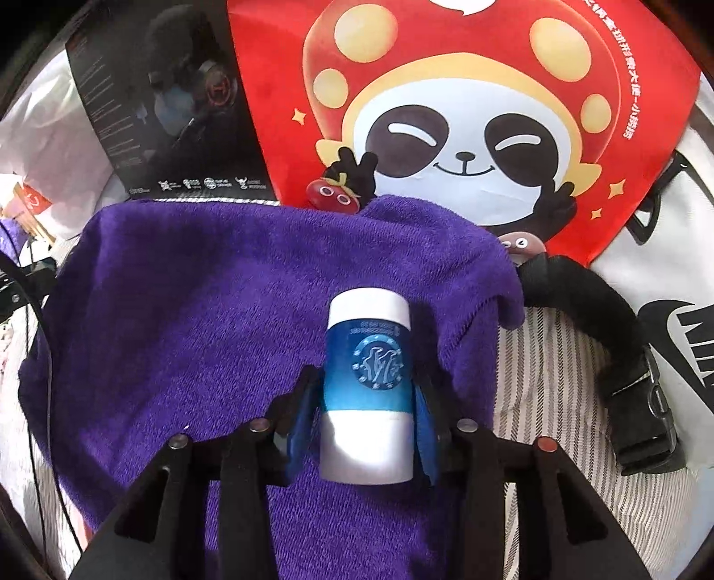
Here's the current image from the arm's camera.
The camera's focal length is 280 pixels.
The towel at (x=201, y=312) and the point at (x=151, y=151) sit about 6.3 inches from each other.
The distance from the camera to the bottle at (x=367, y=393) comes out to 3.5 inches.
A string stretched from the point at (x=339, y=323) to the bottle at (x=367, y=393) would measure 1.2 inches.
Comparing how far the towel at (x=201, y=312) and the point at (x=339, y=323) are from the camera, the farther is the towel at (x=201, y=312).
